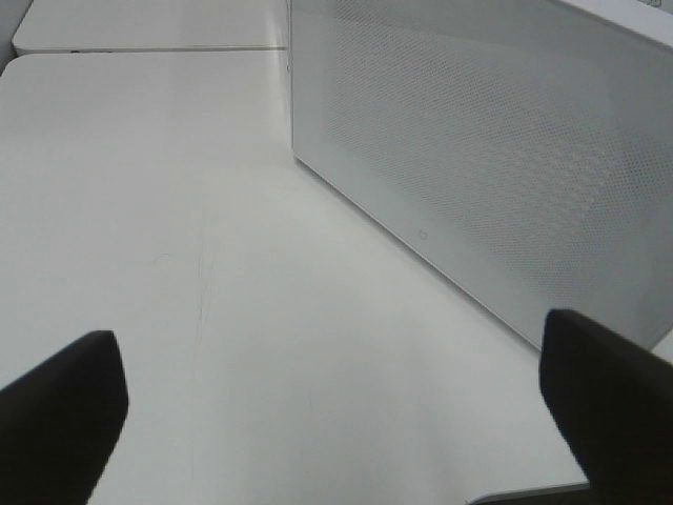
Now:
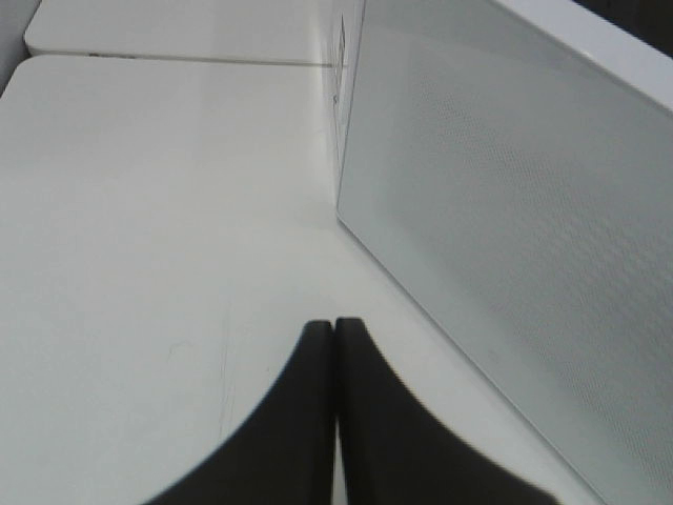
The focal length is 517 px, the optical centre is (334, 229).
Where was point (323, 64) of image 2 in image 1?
[278, 47]
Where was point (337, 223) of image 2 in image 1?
[294, 163]
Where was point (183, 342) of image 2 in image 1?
[164, 256]
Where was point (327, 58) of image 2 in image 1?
[282, 42]
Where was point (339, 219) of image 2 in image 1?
[295, 157]
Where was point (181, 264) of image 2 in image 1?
[159, 201]
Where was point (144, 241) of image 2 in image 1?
[126, 186]
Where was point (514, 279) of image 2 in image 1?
[425, 152]
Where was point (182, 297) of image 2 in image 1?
[162, 224]
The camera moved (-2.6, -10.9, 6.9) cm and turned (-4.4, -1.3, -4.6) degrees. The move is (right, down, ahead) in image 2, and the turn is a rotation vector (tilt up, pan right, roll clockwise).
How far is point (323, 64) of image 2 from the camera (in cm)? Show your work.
Match in image 1: (278, 47)
Lens distortion: small
Without the rotation = (278, 47) rotated by (4.4, 1.3, 4.6) degrees = (305, -2)
Disparity in y = -2 - 64 = -66 px
Pixels from centre = -2 - 229 = -231 px
Depth = (focal length * move down - pixels from centre * move ahead) / disparity = (517 * (-10.9) - (-231) * 6.9) / (-66) = (-5635.3 - (-1593.9)) / (-66) = -4041.4 / (-66) = 61.2 cm
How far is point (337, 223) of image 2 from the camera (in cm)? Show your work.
Match in image 1: (294, 163)
Lens distortion: small
Without the rotation = (294, 163) rotated by (4.4, 1.3, 4.6) degrees = (312, 120)
Disparity in y = 120 - 223 = -103 px
Pixels from centre = 120 - 229 = -109 px
Depth = (focal length * move down - pixels from centre * move ahead) / disparity = (517 * (-10.9) - (-109) * 6.9) / (-103) = (-5635.3 - (-752.1)) / (-103) = -4883.2 / (-103) = 47.4 cm
